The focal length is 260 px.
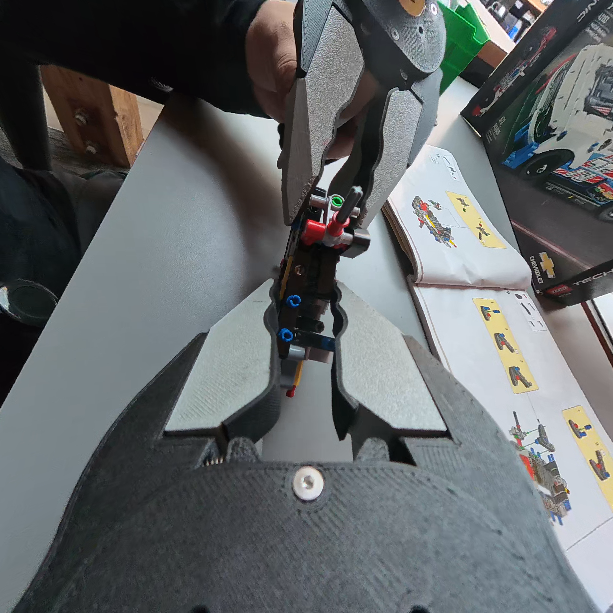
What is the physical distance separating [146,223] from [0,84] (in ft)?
0.955

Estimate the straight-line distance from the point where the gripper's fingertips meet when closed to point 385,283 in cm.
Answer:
12.3

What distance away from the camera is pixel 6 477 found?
0.111 m

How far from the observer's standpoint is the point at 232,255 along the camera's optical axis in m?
0.199

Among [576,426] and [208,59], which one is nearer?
[208,59]

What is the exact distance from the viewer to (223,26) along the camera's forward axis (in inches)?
7.39

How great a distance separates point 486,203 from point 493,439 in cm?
46.0

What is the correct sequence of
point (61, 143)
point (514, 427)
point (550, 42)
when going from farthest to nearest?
1. point (61, 143)
2. point (550, 42)
3. point (514, 427)

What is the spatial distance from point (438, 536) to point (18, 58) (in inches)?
18.95

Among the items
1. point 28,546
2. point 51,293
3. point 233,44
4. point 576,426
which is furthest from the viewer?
point 576,426

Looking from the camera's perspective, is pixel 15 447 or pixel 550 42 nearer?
pixel 15 447

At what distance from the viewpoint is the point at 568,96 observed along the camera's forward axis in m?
0.381

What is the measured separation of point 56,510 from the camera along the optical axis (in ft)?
0.369

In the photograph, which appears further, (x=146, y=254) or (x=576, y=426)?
(x=576, y=426)

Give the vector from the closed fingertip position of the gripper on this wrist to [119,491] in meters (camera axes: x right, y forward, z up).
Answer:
(-0.037, -0.101, -0.051)

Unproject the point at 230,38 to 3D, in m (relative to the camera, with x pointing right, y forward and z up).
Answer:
(-0.056, 0.192, 0.200)

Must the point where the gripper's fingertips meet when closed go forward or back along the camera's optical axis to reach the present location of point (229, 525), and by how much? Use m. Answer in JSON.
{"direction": "back", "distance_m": 0.109}

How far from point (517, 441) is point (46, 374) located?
13.11 inches

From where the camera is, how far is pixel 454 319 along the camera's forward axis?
255 mm

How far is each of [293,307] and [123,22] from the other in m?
0.277

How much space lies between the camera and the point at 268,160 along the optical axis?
0.855 ft

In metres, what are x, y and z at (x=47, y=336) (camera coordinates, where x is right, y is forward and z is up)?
(-0.138, 0.137, -0.016)

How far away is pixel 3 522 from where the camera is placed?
106 millimetres

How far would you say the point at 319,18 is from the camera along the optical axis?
119mm

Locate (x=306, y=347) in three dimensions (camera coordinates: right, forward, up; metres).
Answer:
(0.000, 0.129, -0.021)

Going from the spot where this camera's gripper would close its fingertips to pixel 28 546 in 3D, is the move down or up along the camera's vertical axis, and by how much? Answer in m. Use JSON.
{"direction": "down", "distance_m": 0.112}

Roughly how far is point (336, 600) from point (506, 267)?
0.371 m
